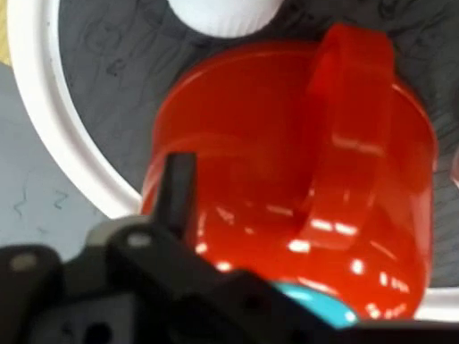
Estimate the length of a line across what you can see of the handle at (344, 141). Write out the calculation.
Real span ~ 6.0 cm
Edges: (336, 247), (354, 27)
Apparent span = sqrt((354 - 336)**2 + (247 - 27)**2) = 221 px
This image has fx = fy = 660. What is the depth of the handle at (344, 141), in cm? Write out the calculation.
Depth = focal length * real span / apparent span = 660 * 6.0 / 221 = 17.9 cm
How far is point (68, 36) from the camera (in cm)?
23.6
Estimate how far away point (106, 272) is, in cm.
11.3
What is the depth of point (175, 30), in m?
0.229
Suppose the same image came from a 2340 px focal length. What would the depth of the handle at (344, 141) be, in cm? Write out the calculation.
Depth = focal length * real span / apparent span = 2340 * 6.0 / 221 = 63.5 cm
